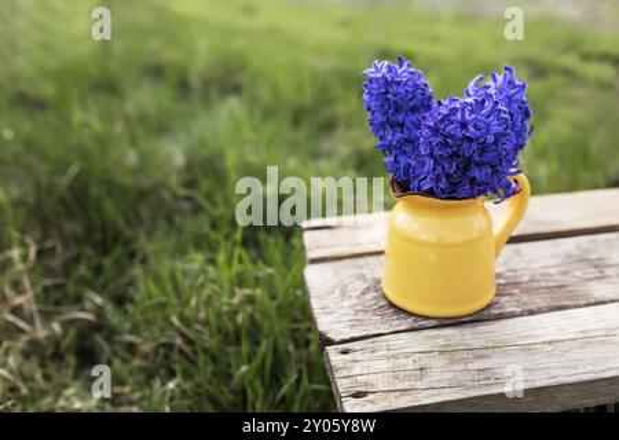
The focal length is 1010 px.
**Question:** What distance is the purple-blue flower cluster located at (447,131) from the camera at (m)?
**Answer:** 0.809 m

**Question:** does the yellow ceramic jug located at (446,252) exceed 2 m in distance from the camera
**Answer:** no

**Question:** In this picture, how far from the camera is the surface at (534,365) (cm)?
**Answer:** 85.1 cm

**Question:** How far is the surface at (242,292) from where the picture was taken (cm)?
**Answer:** 118.3 cm

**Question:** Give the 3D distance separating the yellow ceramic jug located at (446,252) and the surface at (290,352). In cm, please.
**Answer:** 33.7 cm

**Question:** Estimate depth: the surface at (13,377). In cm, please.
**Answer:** 117.8 cm

